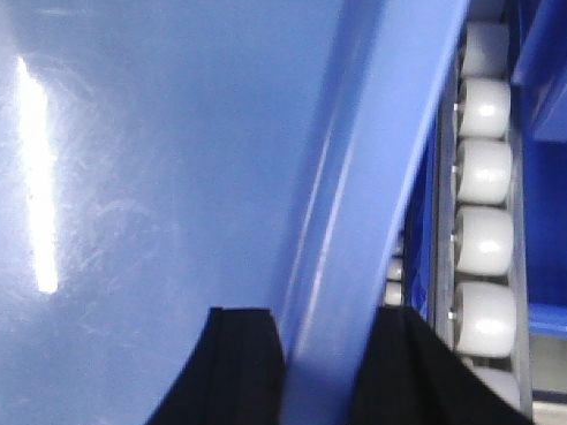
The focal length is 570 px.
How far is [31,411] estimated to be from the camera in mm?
209

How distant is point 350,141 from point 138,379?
0.13m

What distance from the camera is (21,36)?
0.22 m

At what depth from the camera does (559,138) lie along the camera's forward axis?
0.856 ft

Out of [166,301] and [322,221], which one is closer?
[322,221]

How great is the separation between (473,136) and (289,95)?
116 mm

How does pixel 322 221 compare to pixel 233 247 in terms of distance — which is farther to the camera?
pixel 233 247

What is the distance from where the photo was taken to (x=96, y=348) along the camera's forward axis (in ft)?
0.68

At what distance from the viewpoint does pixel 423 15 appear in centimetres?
11.4

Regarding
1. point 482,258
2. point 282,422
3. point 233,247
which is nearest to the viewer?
point 282,422

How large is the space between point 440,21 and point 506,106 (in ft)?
0.60

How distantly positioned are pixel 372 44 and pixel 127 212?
124 millimetres

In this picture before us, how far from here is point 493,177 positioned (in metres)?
0.27

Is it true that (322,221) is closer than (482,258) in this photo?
Yes

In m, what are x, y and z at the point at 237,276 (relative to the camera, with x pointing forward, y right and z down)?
(0.203, -0.016, 0.023)

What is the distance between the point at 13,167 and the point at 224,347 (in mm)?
154

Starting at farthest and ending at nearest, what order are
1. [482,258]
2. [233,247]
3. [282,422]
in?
[482,258]
[233,247]
[282,422]

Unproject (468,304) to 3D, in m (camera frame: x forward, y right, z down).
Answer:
(0.252, 0.082, 0.041)

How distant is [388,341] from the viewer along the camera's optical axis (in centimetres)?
10.0

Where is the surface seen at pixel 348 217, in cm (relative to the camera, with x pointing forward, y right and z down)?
(11.7, 1.3, 0.1)

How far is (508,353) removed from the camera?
25.2 centimetres

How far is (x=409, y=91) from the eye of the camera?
115 mm

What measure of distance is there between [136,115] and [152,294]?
0.07m
